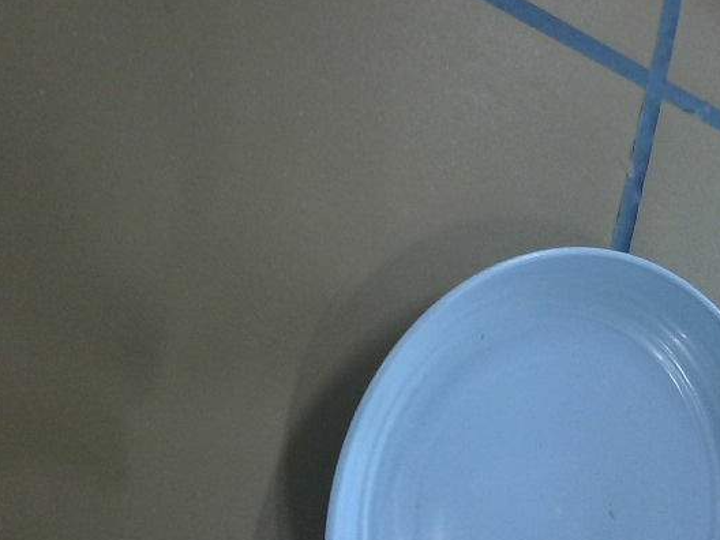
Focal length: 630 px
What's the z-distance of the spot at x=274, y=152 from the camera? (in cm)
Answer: Around 22.8 cm.
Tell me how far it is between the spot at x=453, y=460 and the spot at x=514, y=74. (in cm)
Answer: Around 15.8 cm.
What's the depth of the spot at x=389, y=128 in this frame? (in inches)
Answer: Around 9.5 in.
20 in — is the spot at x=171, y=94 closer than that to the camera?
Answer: Yes.
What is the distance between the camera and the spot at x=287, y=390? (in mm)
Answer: Around 222 mm.
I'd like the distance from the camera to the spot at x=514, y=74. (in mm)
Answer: Around 262 mm.
